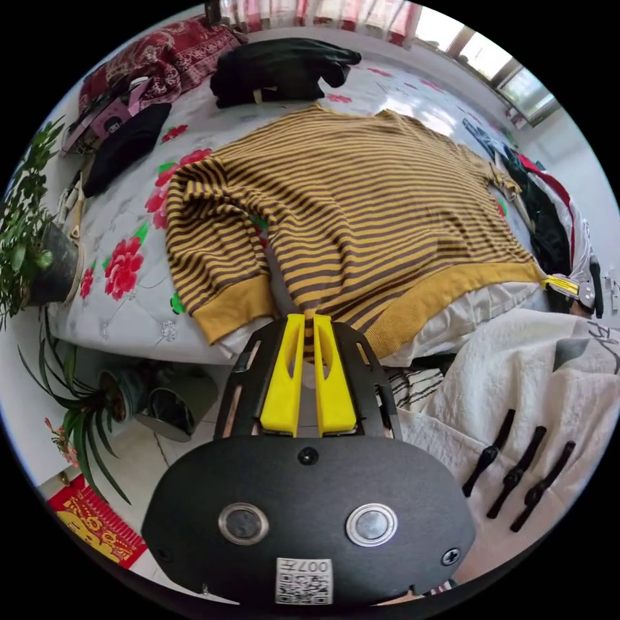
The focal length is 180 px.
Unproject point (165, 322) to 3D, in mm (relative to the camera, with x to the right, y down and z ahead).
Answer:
(-276, 14, 274)

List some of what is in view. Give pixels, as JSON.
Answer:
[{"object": "yellow-brown striped long sleeve", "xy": [361, 212]}, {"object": "flowered bed", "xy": [123, 278]}, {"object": "red patterned cushion", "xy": [161, 58]}]

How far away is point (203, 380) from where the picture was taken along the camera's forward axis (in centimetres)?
110.9

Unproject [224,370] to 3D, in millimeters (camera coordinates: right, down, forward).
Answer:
(-665, 416, 1231)

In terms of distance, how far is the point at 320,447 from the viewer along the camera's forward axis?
5.0 centimetres

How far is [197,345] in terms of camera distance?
283 millimetres

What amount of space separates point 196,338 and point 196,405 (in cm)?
90.6

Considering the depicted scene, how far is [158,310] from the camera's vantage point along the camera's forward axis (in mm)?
273

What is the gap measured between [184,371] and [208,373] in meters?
0.196

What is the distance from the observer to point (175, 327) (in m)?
0.276

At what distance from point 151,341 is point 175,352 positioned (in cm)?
6.4

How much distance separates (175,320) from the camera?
276 millimetres

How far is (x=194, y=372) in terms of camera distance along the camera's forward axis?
3.794 ft

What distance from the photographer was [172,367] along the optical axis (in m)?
1.073
